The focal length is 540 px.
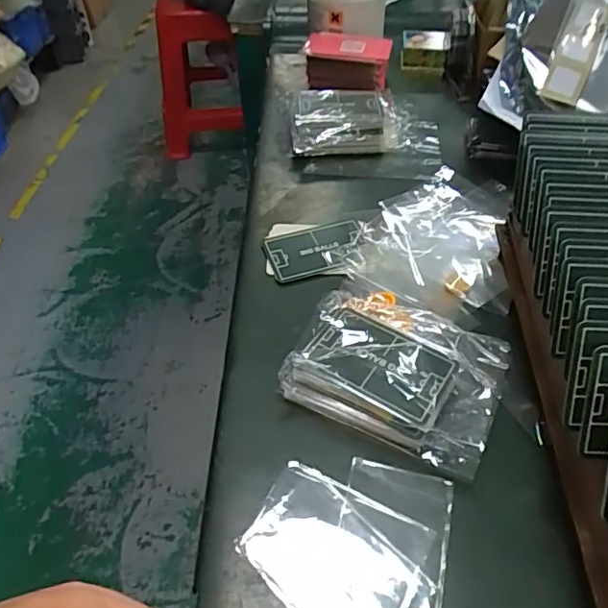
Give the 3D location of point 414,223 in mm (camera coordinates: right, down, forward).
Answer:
(90, -66, 430)

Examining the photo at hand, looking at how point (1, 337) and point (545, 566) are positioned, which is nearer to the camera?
point (545, 566)

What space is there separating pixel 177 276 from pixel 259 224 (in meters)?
1.09

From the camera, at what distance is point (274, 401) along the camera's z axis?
33.8 centimetres

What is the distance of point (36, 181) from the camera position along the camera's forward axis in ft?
6.49

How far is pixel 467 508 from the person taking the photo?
0.29 metres

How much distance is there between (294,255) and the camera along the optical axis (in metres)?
0.43

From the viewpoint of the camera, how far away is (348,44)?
1.947 feet

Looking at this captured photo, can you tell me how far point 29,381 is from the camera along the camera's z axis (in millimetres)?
1274

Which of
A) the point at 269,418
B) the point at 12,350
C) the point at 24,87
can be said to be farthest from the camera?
the point at 24,87

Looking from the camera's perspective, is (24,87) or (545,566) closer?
(545,566)

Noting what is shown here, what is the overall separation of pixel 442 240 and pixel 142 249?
4.334 feet

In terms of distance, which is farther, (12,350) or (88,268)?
(88,268)

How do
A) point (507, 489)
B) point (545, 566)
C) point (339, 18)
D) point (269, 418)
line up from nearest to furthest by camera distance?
point (545, 566) < point (507, 489) < point (269, 418) < point (339, 18)

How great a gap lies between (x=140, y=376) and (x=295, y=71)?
0.86 metres

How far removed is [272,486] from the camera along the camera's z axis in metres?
0.30

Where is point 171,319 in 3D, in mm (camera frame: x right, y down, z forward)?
(-342, 38, 1418)

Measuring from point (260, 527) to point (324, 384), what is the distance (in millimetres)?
84

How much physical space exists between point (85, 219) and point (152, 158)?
0.33 metres

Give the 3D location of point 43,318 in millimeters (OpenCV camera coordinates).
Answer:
(-662, 35, 1419)

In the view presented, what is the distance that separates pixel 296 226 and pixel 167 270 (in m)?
1.13

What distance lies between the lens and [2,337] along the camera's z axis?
1.38 m

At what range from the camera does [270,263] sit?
0.42 m
